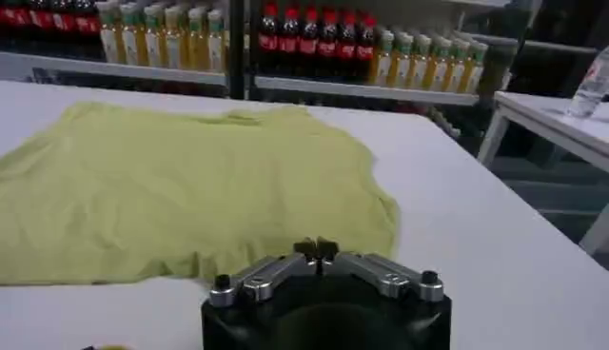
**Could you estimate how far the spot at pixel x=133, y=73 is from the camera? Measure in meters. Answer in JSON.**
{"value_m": 1.117}

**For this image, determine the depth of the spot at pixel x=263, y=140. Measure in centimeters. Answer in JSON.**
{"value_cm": 53.6}

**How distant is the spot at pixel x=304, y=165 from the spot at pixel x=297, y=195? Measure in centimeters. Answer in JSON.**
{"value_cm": 8.1}

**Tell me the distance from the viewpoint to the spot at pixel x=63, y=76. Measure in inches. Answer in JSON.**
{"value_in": 52.0}

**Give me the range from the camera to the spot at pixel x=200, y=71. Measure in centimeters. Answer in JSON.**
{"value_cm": 112.7}

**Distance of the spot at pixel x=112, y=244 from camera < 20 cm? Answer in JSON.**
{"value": false}

